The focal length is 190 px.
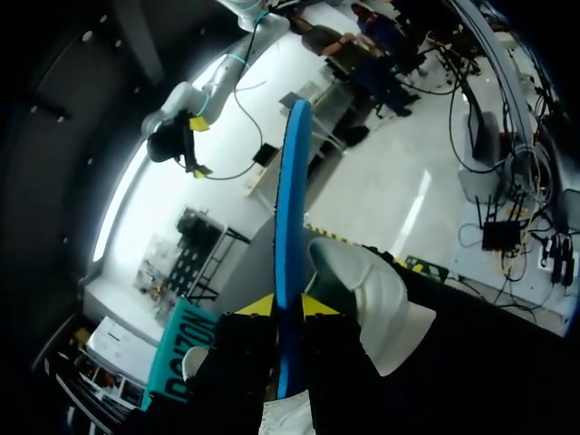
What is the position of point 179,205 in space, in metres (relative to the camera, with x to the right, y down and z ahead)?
(-1.678, -0.268, 2.638)

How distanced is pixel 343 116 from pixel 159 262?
415.2 centimetres

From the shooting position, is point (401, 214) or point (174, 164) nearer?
point (401, 214)

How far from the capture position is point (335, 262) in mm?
123

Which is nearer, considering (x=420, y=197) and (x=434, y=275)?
(x=434, y=275)

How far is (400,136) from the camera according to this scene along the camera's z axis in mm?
1605

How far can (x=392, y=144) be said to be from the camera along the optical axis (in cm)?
165.5

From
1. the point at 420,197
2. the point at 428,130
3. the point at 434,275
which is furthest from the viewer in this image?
the point at 428,130

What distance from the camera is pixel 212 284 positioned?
2978 millimetres

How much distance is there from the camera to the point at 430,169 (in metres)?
1.07

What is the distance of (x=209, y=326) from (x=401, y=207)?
132.5 centimetres

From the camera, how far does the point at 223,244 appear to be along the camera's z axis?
2917mm

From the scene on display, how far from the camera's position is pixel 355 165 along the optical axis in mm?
2104

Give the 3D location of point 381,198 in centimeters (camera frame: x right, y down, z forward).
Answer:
(76.9, -20.2, 144.2)

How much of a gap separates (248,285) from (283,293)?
0.47m

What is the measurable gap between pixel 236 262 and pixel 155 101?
2970mm

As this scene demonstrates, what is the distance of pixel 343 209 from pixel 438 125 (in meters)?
1.28

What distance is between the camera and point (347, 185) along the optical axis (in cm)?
201.9

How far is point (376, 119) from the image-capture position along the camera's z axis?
2.25 meters

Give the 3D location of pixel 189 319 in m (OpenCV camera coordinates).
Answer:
(-0.280, 0.277, 0.446)

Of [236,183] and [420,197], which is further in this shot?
[236,183]

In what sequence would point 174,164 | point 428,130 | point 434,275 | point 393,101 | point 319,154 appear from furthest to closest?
point 319,154 → point 174,164 → point 393,101 → point 428,130 → point 434,275

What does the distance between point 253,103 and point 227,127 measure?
0.60 meters
